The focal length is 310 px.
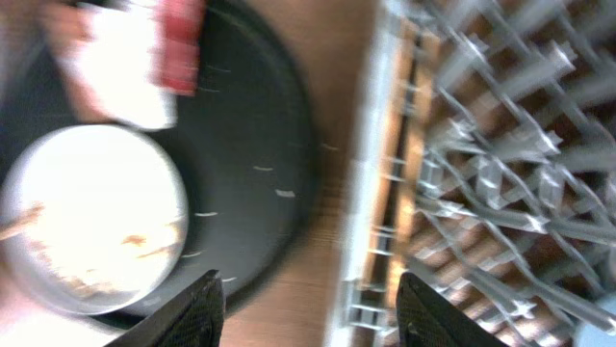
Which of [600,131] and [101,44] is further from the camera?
[101,44]

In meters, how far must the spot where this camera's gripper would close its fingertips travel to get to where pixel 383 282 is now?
0.21

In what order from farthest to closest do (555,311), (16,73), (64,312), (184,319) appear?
(16,73), (64,312), (555,311), (184,319)

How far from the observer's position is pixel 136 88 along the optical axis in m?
0.32

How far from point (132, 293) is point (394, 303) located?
0.26 m

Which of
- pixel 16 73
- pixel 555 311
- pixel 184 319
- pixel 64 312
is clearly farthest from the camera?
pixel 16 73

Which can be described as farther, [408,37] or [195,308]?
[408,37]

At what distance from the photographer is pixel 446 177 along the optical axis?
0.905ft

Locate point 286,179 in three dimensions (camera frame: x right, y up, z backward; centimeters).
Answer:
(-1.9, -0.7, -30.9)

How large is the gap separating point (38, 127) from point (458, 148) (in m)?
0.45

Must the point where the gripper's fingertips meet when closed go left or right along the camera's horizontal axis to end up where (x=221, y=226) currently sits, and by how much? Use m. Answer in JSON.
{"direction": "left", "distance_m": 0.084}

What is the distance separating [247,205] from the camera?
31.4 centimetres

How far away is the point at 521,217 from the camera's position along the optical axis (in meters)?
0.27

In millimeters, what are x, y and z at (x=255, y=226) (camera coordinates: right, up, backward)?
(-50, -54, -312)

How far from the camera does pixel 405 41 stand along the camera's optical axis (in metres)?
0.28

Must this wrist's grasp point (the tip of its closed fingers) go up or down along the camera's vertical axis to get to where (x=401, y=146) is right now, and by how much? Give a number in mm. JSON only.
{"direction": "up", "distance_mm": 59}

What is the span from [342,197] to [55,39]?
0.36 meters

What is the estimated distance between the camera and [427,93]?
281 millimetres

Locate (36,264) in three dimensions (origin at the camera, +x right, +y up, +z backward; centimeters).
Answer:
(-28.2, -9.7, -32.4)

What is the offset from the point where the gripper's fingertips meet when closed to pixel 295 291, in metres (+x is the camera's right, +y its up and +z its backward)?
(-0.009, -0.082, -0.211)

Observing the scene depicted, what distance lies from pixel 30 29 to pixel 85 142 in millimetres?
166

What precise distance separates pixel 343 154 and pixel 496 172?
0.14m

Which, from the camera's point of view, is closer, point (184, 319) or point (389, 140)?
point (184, 319)

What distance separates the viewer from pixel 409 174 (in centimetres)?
28.0

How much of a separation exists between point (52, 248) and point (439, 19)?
449mm

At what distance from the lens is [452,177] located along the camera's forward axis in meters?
0.28

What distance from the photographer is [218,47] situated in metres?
0.33
